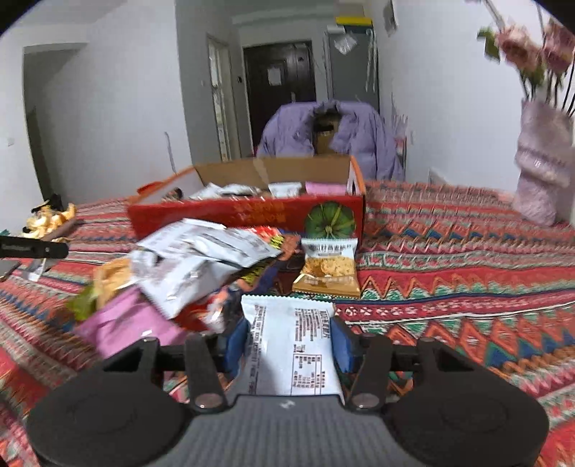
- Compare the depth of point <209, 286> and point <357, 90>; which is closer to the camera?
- Point <209, 286>
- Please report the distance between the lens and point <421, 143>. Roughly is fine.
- About 1338 mm
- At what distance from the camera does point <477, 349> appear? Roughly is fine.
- About 167 mm
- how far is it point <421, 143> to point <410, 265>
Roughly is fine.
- About 1430 mm
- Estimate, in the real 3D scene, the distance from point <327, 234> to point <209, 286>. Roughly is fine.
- About 151 mm
